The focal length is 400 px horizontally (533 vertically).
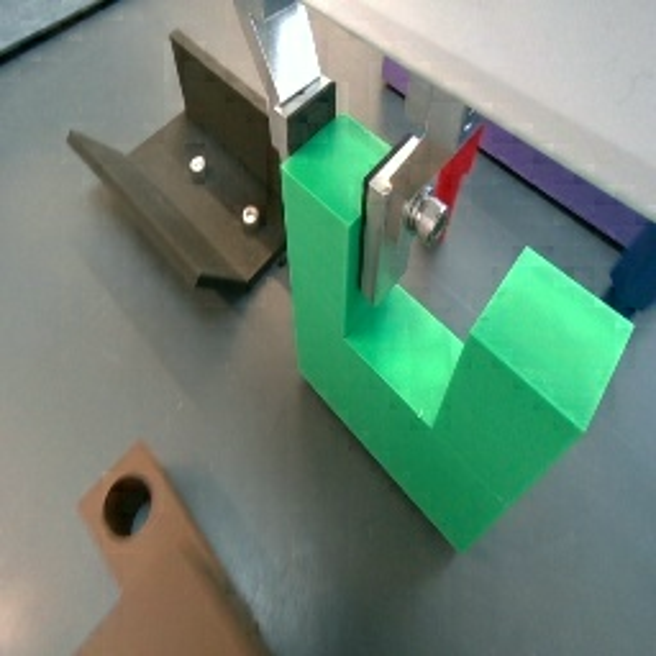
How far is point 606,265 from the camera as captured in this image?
250 millimetres

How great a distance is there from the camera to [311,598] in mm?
173

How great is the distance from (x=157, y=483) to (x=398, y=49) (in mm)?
146

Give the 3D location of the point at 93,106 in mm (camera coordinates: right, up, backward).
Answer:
(-174, 127, -303)

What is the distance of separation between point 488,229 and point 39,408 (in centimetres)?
27.3

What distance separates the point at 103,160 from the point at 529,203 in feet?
0.89

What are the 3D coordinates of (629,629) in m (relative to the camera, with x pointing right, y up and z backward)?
(0.132, -0.097, -0.171)

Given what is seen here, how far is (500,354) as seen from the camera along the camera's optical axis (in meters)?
0.10

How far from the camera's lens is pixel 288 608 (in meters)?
0.17

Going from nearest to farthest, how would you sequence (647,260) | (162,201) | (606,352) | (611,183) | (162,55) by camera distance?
(611,183)
(606,352)
(647,260)
(162,201)
(162,55)

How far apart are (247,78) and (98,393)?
216 mm

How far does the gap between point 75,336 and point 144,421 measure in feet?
0.20

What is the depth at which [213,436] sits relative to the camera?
7.91 inches

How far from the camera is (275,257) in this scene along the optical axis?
244 mm

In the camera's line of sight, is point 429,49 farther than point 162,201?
No

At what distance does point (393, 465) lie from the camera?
18.0 centimetres

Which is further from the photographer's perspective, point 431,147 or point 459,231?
point 459,231

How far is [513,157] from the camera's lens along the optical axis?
27.6 cm

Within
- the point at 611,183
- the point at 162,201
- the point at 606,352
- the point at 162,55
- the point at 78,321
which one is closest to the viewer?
the point at 611,183

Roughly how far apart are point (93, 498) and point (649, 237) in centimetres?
24.3

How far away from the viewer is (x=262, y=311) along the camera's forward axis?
0.23 m

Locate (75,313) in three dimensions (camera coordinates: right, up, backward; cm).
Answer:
(-14.1, 0.6, -22.8)

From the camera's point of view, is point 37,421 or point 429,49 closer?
point 429,49
